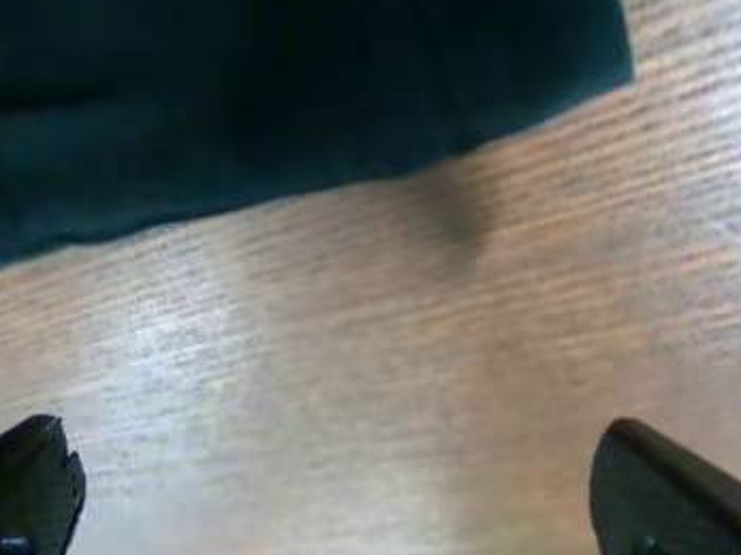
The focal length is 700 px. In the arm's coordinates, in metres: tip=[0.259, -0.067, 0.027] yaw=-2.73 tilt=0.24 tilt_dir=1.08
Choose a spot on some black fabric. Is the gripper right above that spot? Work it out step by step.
Black fabric: at (37, 35)
Spot straight below the gripper: (374, 278)
Offset right in the image ≈ -0.055 m
Offset up in the image ≈ 0.042 m
Image right, in the arm's axes = (cos(yaw), sin(yaw)) = (cos(-2.73), sin(-2.73)) = (-0.916, -0.400)
Image up, in the arm's axes = (-sin(yaw), cos(yaw)) = (0.400, -0.916)
Move = offset right · image right + offset up · image up = -0.055 · (-0.916, -0.400) + 0.042 · (0.400, -0.916) = (0.067, -0.016) m
Goal = tip + move = (0.259, -0.067) + (0.067, -0.016) = (0.326, -0.083) m
Length of the move = √(0.067² + (-0.016)²) = 0.069 m
Lined up (within 0.02 m)? 0.069 ≥ 0.02, so no
